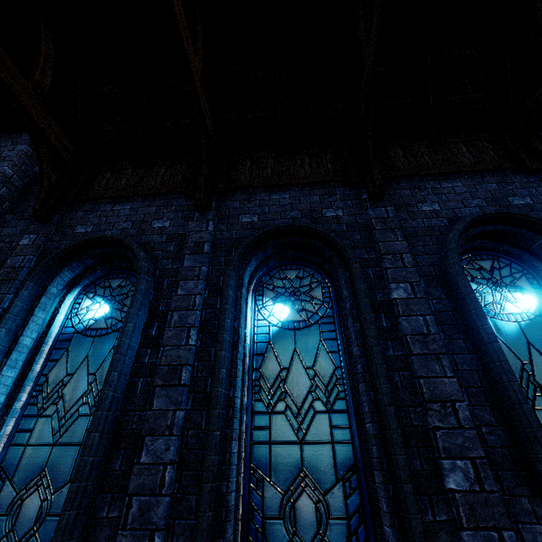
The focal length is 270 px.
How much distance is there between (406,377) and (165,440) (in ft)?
8.84

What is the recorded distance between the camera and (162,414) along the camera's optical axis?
9.75 feet

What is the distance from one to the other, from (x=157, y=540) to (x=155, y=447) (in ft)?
2.35

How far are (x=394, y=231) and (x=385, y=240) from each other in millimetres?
244

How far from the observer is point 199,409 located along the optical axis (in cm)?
303

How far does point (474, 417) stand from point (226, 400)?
2576mm

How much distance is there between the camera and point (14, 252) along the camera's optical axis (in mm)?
4590

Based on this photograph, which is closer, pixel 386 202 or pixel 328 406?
pixel 328 406

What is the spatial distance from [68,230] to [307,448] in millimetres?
5237

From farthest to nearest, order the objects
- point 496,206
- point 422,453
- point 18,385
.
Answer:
point 496,206 → point 18,385 → point 422,453

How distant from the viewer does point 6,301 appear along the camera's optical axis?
4.06 m

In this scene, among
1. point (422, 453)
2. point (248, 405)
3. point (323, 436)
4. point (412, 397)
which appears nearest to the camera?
point (422, 453)

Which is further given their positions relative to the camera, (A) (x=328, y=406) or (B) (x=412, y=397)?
(A) (x=328, y=406)

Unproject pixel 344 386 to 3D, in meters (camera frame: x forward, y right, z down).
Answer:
(3.40, 0.92, 1.45)

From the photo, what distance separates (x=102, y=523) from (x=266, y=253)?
3501mm

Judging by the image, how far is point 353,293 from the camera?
142 inches

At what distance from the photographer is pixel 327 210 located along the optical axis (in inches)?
182

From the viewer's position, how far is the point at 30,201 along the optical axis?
216 inches

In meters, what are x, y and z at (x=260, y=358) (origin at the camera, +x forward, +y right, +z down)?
(3.69, -0.14, 1.19)

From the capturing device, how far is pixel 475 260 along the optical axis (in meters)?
4.28

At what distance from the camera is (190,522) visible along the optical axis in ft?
8.18

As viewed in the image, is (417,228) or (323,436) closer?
(323,436)

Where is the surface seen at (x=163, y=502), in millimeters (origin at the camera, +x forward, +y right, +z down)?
(2541, -1012, 2172)
